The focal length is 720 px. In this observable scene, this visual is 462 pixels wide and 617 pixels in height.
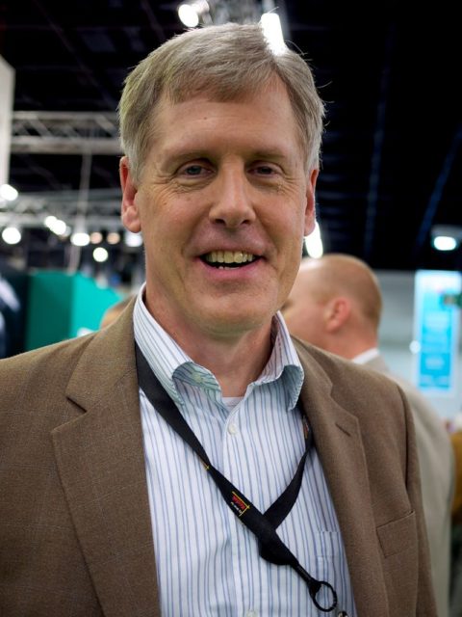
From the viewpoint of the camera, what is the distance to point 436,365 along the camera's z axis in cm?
1146

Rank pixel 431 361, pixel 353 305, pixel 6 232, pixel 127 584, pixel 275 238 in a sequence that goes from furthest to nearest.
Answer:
pixel 6 232, pixel 431 361, pixel 353 305, pixel 275 238, pixel 127 584

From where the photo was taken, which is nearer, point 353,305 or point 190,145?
point 190,145

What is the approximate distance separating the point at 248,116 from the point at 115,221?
50.8 ft

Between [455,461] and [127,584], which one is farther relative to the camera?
[455,461]

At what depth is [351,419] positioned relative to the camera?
171 centimetres

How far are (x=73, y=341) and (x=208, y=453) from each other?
398mm

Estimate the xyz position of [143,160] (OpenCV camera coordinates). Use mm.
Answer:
(-188, -319, 1553)

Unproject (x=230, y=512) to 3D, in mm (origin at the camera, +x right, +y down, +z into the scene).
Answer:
(-1, 402, 1423)

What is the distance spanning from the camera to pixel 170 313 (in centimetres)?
157

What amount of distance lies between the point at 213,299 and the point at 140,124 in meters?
0.42

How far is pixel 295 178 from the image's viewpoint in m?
1.56

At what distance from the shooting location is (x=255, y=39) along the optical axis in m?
1.56

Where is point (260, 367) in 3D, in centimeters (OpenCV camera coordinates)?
(7, 14, 167)

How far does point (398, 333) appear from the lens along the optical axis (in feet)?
66.1

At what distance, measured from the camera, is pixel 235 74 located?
1473 mm

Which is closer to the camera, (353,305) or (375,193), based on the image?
(353,305)

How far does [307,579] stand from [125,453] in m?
0.44

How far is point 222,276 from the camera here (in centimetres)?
147

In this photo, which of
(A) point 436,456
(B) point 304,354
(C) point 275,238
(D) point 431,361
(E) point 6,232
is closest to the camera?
(C) point 275,238

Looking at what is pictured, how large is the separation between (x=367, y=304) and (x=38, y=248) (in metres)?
18.9

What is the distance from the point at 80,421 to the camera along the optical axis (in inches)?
55.1

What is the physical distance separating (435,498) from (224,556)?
1.50 m
